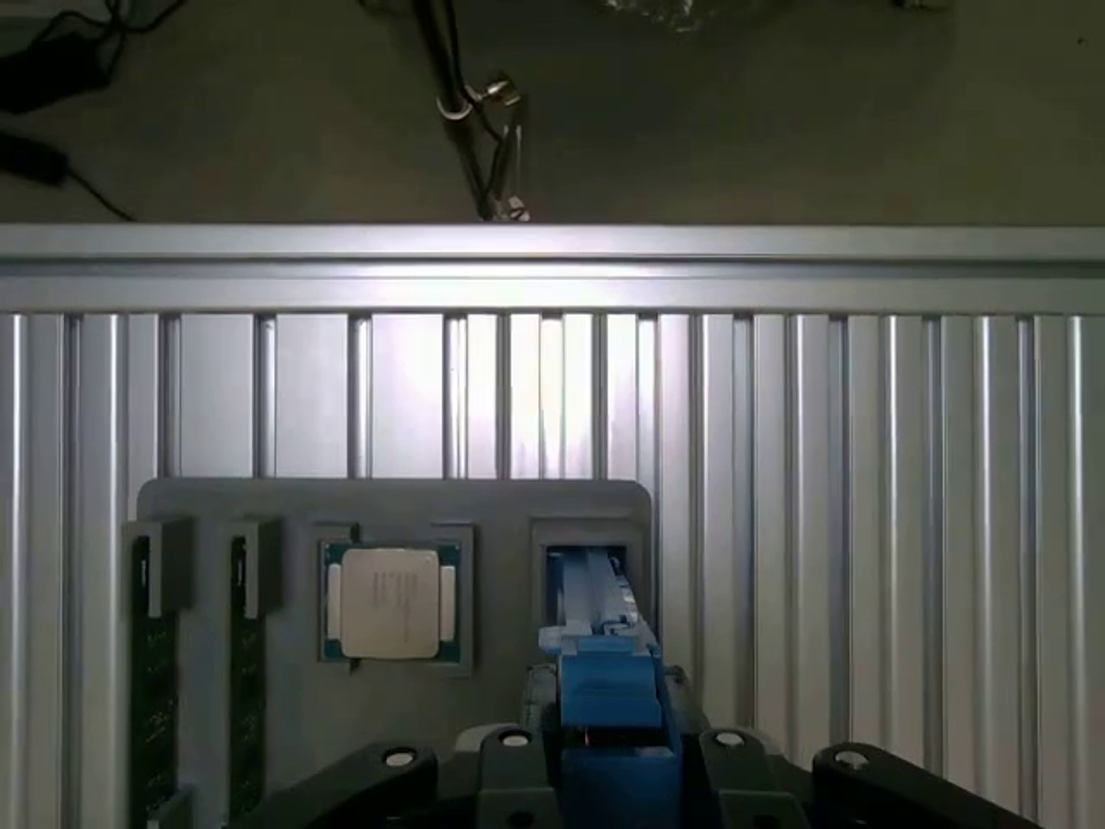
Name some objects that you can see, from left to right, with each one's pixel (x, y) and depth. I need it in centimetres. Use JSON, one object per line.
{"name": "black power adapter", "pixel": [49, 71], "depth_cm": 110.5}
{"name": "green RAM module", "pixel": [152, 641], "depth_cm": 25.4}
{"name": "green RAM module", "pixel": [247, 643], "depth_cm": 25.7}
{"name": "gray plastic tray", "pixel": [318, 712], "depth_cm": 26.9}

